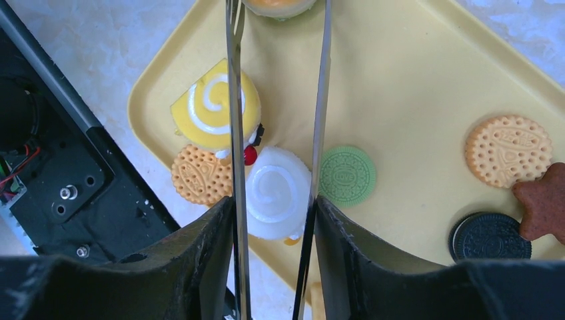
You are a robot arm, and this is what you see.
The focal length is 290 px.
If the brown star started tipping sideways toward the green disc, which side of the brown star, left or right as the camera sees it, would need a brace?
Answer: Left
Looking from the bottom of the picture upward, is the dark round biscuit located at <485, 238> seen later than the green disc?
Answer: No
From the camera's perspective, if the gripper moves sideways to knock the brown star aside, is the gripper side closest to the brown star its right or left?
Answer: Right
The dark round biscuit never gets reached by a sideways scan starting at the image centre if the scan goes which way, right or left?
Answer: Left
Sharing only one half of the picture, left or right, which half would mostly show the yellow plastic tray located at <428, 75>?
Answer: Right
